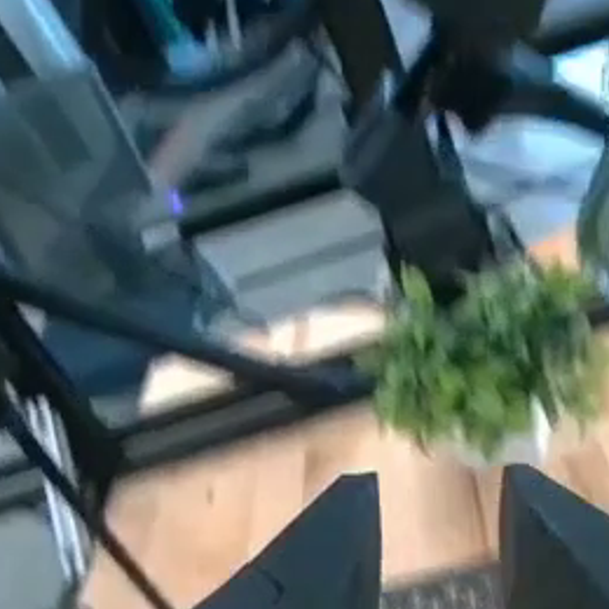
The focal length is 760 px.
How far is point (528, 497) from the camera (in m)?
0.093
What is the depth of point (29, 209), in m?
2.048
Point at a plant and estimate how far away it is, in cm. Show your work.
Position in the image: (490, 354)
Edges: (484, 273), (488, 456)
Span in pixels = sqrt((488 - 484)^2 + (456 - 273)^2) = 183 px
Real span ≈ 11.7 cm
Distance = focal length * real span / span in pixels = 760 * 11.7 / 183 = 48.6 cm
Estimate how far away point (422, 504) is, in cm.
55.4
